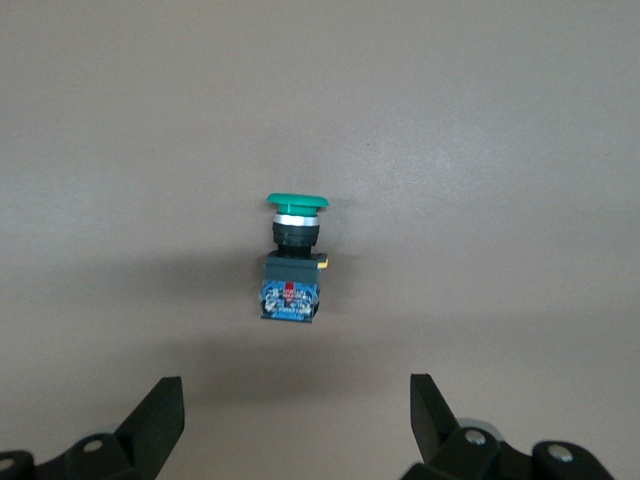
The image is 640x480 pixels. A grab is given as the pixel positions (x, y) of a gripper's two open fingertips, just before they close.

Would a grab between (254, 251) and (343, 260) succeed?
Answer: Yes

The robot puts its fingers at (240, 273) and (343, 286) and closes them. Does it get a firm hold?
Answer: Yes

